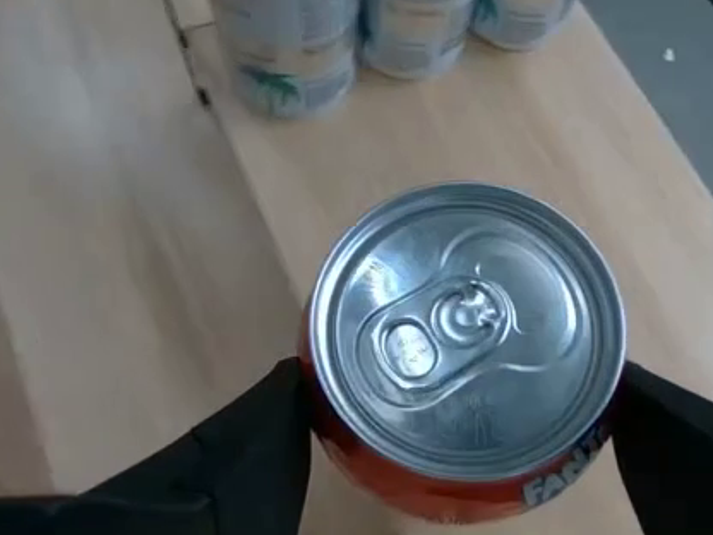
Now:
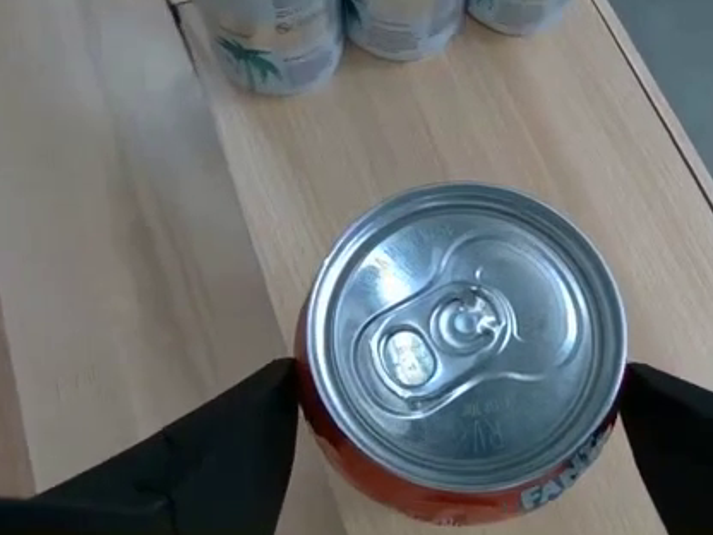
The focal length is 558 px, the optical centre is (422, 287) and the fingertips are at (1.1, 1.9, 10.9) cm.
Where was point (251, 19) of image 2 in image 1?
[276, 44]
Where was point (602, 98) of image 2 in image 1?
[601, 107]
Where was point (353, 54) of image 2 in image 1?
[366, 75]
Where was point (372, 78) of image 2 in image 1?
[385, 96]
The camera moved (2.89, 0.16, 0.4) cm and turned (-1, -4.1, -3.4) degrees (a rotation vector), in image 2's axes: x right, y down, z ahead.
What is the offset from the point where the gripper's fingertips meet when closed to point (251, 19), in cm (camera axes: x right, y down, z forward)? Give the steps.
Same point in image 1: (276, 44)
Lens distortion: small
With the camera's turn undone = (276, 44) rotated by (1, 4.1, 3.4) degrees = (332, 29)
Parallax in x = 332 − 251 = 81 px
Pixels from centre = 332 − 422 = -90 px
Depth = (focal length × move right − pixels from centre × move ahead) / parallax = (558 × 2.89 − (-90) × 0.4) / 81 = (1612.62 − (-36)) / 81 = 1648.62 / 81 = 20.4 cm
Right of the camera = (x − centre x) × depth / focal length = (251 − 422) × 20.4 / 558 = -6.3 cm
Down from the camera = (y − centre y) × depth / focal length = (19 − 287) × 20.4 / 558 = -9.8 cm
From the fingertips = (right, down, depth) − fingertips = (-6.3, -9.8, 20.4) − (1.1, 1.9, 10.9) = (-7.4, -11.7, 9.5) cm
Would the fingertips close on that exact spot? no
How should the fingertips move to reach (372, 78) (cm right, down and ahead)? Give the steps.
Same point in image 1: (385, 96)
Lens distortion: small
With the camera's turn undone = (385, 96) rotated by (1, 4.1, 3.4) degrees = (437, 85)
Parallax in x = 437 − 372 = 65 px
Pixels from centre = 437 − 422 = 15 px
Depth = (focal length × move right − pixels from centre × move ahead) / parallax = (558 × 2.89 − 15 × 0.4) / 65 = (1612.62 − 6) / 65 = 1606.62 / 65 = 24.7 cm
Right of the camera = (x − centre x) × depth / focal length = (372 − 422) × 24.7 / 558 = -2.2 cm
Down from the camera = (y − centre y) × depth / focal length = (78 − 287) × 24.7 / 558 = -9.3 cm
From the fingertips = (right, down, depth) − fingertips = (-2.2, -9.3, 24.7) − (1.1, 1.9, 10.9) = (-3.3, -11.2, 13.8) cm
Would the fingertips close on that exact spot? no
